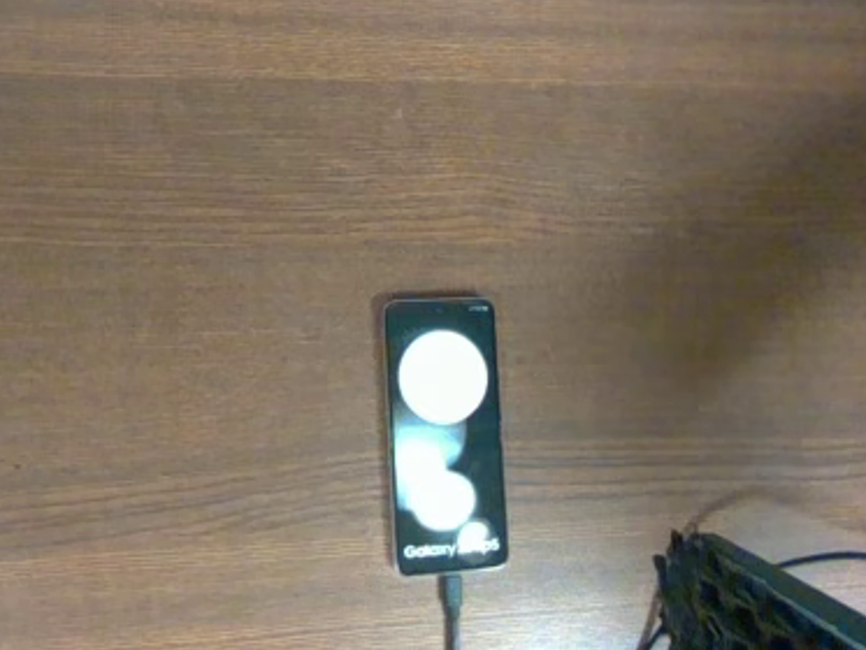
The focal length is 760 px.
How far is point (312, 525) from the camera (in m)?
0.45
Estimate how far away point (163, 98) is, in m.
0.46
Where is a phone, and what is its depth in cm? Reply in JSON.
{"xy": [444, 405], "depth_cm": 46.2}
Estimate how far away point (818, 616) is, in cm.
7.1
